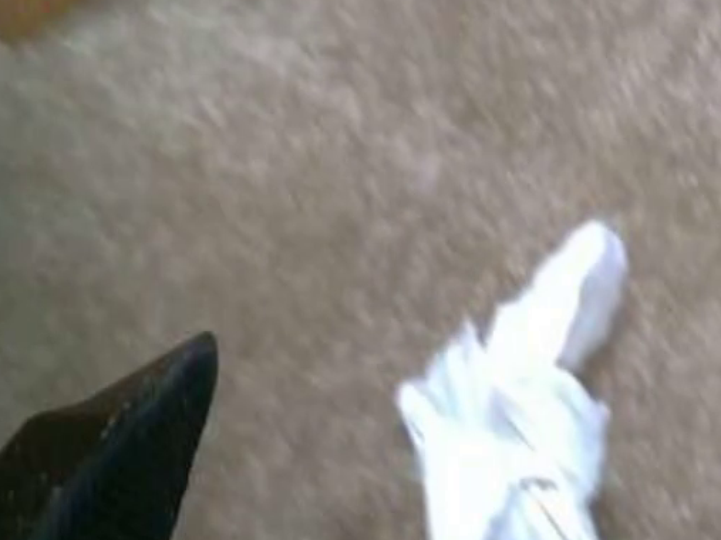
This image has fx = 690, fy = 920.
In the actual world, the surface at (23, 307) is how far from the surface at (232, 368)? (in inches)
The surface at (232, 368) lies at a distance from the surface at (23, 307) of about 2.6 in.
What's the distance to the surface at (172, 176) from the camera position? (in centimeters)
From the lens, the surface at (172, 176) is about 24.4 cm away.
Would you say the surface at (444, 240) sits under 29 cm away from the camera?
yep
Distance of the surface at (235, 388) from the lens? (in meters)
The estimated depth of the surface at (235, 388) from the camera is 0.202 m.
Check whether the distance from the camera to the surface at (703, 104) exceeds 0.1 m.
yep
